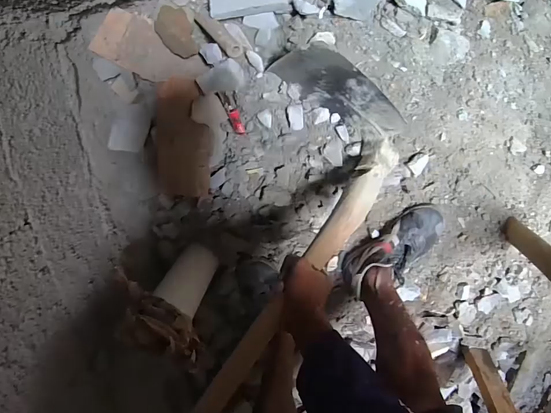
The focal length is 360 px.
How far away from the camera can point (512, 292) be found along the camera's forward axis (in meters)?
0.773

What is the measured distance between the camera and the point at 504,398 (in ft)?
2.211

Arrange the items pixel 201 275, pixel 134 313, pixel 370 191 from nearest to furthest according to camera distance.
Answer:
1. pixel 134 313
2. pixel 370 191
3. pixel 201 275

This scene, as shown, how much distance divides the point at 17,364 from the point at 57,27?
0.583 metres

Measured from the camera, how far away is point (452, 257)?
758mm

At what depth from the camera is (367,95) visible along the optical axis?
0.557 metres

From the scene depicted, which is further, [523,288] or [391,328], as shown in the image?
[523,288]

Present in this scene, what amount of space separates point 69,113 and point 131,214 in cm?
28.0

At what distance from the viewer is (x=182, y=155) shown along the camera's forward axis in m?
0.733

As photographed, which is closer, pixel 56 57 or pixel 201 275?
pixel 56 57

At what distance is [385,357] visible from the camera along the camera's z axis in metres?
0.556

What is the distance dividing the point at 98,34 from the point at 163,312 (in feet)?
1.850

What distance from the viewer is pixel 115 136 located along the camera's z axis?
0.673 m

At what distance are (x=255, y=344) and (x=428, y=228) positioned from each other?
1.592 feet

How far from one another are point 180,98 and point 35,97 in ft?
0.865

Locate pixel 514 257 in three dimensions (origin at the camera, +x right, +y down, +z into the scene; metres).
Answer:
(0.620, 0.102, 0.760)

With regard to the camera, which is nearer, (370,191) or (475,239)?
(370,191)

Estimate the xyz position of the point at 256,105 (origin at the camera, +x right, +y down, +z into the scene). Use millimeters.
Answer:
(-30, -181, 624)

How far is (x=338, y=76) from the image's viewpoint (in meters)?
0.550

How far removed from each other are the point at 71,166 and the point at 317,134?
44.7 cm

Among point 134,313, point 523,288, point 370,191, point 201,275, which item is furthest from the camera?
point 523,288

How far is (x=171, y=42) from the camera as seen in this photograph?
583 mm

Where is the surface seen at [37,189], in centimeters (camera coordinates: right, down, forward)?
(-35.6, -3.7, 45.4)
